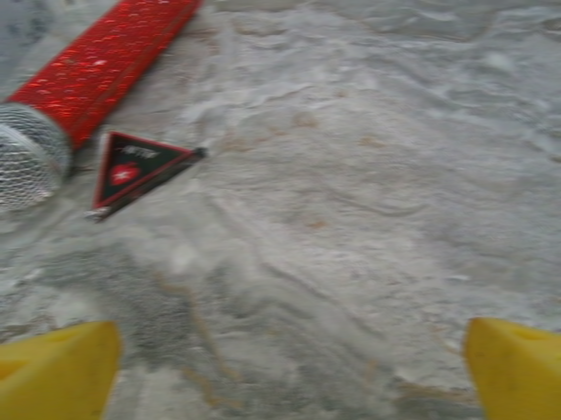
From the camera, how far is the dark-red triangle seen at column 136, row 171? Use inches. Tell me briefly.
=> Its depth is about 7.3 inches.
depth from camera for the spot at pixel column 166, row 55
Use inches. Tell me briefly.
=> 10.2 inches from the camera.
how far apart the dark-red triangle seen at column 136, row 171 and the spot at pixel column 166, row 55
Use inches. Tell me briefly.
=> Approximately 4.7 inches.
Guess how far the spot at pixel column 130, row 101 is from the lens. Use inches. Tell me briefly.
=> I'd say 9.0 inches.
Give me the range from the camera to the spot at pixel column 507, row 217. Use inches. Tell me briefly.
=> The depth is 6.3 inches.
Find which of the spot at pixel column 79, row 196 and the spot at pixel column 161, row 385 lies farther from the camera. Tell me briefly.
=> I think the spot at pixel column 79, row 196.
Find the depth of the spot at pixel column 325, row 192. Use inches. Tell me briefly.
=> About 6.9 inches from the camera.
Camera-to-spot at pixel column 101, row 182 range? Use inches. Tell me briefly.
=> Depth: 7.2 inches.
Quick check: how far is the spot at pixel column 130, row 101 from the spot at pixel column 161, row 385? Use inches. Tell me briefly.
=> ~7.1 inches
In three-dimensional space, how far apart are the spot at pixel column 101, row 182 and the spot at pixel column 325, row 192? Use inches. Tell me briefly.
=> Around 4.7 inches.
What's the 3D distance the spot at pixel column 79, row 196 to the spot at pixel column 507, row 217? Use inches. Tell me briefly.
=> ~8.5 inches
